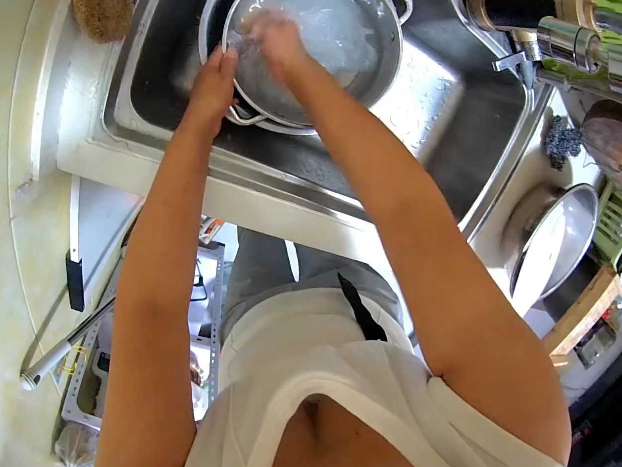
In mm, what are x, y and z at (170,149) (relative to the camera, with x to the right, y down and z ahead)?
(-159, -95, 310)

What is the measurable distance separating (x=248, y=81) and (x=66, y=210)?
0.37 metres

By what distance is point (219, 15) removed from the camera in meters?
0.36

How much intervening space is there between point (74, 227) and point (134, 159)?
21.8cm

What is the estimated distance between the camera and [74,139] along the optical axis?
299 mm

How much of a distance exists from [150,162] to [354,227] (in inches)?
11.82

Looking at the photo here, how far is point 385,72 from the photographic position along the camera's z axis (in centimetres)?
41.7

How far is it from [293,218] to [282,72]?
200 mm

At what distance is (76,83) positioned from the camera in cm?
26.1

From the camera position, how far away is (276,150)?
19.67 inches

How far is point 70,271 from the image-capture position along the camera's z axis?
0.46m

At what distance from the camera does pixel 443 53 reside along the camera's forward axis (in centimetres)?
47.3

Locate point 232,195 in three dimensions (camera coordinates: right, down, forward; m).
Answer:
(-0.104, -0.050, 0.391)

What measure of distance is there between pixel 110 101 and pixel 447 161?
2.051ft

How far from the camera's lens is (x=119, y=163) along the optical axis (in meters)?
0.33

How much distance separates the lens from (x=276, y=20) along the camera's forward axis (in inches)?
13.28

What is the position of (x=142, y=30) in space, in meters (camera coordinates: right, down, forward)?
(-0.202, -0.245, 0.265)

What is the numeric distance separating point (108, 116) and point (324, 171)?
0.33m
